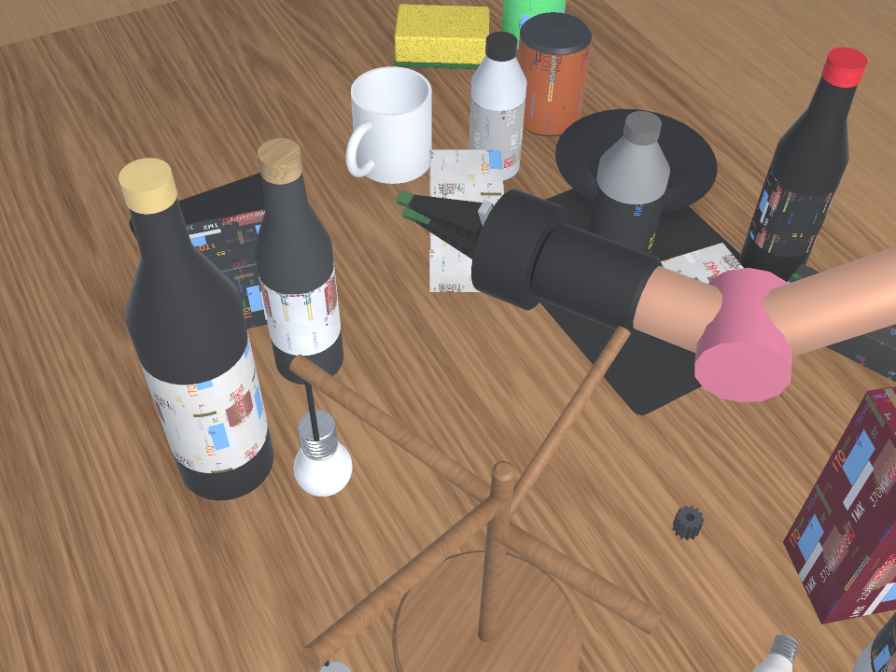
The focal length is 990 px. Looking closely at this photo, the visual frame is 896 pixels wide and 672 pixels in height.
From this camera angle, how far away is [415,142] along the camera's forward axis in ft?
3.262

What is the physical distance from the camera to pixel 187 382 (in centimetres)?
66.4

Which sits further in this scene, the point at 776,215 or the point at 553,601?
the point at 776,215

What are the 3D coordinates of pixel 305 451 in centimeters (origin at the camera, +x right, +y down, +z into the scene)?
(-9.7, 7.9, 67.7)

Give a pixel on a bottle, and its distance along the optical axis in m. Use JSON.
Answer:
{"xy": [296, 267], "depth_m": 0.748}

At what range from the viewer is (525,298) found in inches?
27.67

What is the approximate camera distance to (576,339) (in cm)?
89.2

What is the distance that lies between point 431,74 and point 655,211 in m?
0.385

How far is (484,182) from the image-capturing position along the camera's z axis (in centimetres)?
92.0

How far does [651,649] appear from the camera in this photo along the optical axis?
70.8 cm

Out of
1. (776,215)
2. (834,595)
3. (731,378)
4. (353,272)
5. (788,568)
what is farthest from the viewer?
(353,272)

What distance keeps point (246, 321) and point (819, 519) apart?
1.643 ft

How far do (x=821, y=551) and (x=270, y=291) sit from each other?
0.450 metres

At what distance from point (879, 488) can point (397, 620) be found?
33.5cm

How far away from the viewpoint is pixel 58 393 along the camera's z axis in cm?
84.6

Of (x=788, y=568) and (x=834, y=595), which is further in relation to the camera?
(x=788, y=568)

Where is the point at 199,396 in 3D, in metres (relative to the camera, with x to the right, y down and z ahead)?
(-0.170, 0.041, 0.677)

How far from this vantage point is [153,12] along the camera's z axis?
1.223m
